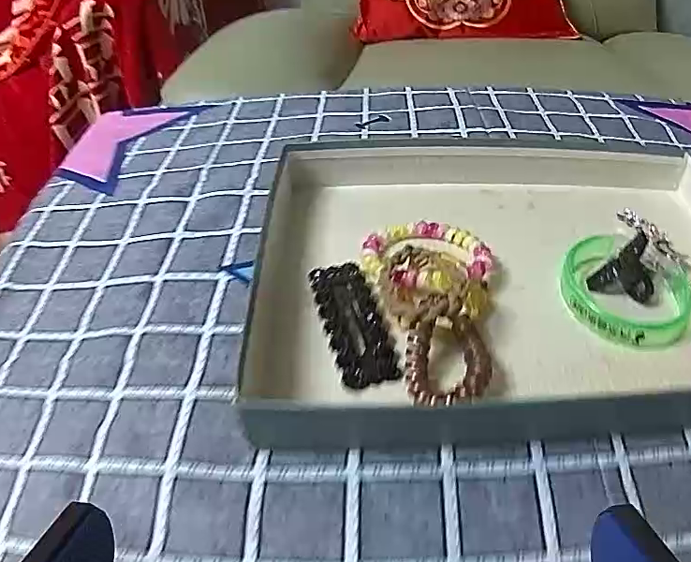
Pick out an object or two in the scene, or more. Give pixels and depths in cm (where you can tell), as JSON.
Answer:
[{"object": "black hair clip", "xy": [353, 327], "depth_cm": 28.0}, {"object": "shallow cream-lined tray", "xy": [534, 409], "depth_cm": 21.4}, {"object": "brown coil hair tie", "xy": [445, 358]}, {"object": "pink-yellow bead bracelet", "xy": [431, 259]}]

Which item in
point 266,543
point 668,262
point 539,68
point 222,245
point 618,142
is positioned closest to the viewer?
point 266,543

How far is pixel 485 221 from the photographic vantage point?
35.1 cm

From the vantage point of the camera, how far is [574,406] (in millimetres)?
212

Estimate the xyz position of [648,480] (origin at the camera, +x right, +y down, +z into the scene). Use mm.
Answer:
(131, 83, 214)

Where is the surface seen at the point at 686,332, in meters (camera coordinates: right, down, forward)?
(0.184, 0.023, 0.273)

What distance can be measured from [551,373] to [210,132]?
35.5 cm

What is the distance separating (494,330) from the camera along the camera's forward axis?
280 millimetres

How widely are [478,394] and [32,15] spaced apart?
3.665ft

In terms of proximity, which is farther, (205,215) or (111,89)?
(111,89)

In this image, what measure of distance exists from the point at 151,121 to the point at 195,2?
605 mm

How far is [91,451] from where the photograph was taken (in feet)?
0.79

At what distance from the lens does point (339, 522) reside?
0.21 metres

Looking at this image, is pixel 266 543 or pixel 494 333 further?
pixel 494 333

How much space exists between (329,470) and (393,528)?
0.123 feet

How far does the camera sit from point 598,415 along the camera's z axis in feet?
0.71

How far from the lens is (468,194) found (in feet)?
1.24

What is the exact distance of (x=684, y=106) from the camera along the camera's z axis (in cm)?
50.1
